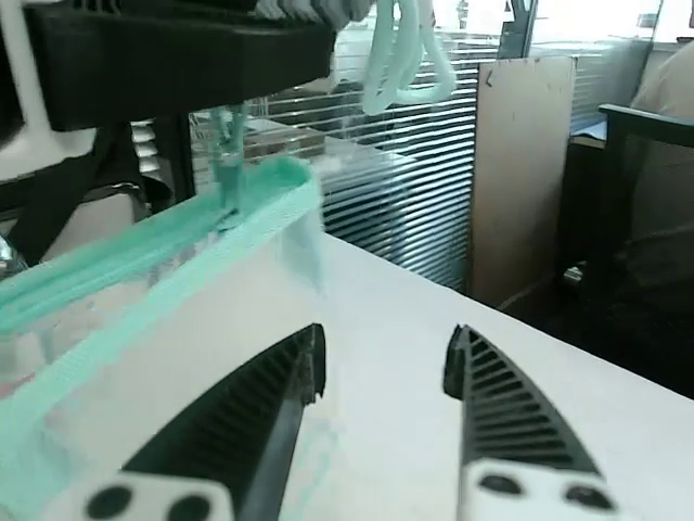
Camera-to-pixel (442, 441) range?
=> 16.8 in
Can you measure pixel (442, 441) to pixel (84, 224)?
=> 14.8 in
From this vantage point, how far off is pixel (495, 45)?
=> 49.3 in
